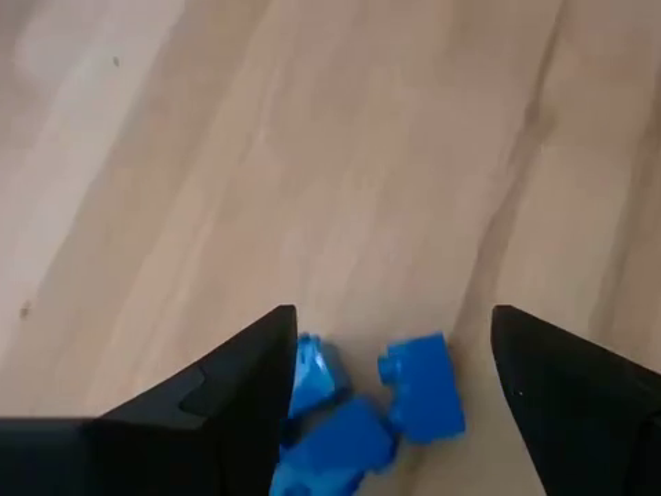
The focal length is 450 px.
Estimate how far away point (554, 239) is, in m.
0.18
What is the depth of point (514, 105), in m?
0.20
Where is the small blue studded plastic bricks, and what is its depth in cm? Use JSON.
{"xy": [422, 386], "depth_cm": 15.1}
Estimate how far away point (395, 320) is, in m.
0.19
